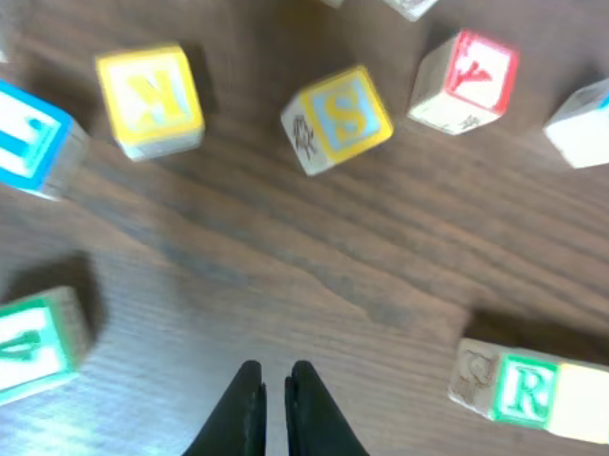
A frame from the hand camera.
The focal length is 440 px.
Q: From this vantage point, how far off is the spot at pixel column 206, row 347? (Unit: centimeters) Tell me briefly.
A: About 18.4 centimetres.
Q: Pick the nearer of the spot at pixel column 582, row 40 and the spot at pixel column 188, row 297. Tell me briefly.
A: The spot at pixel column 188, row 297.
Q: If I drew a straight line from the spot at pixel column 582, row 40 to the spot at pixel column 206, row 347, how long would it be? (Unit: centimeters) Tell me briefly.
A: Around 24.7 centimetres, point to point.
Q: Give me the range from the camera to the spot at pixel column 461, row 14. (Unit: centimeters) Tell me briefly.
A: It's roughly 22.2 centimetres from the lens.
Q: how far away is the spot at pixel column 269, row 100 from the camera in this shot
(Unit: centimeters) Tell me briefly.
A: Approximately 19.4 centimetres.
Q: distance camera the spot at pixel column 11, row 232
(Unit: centimeters) Tell me briefly.
A: 16.4 centimetres.
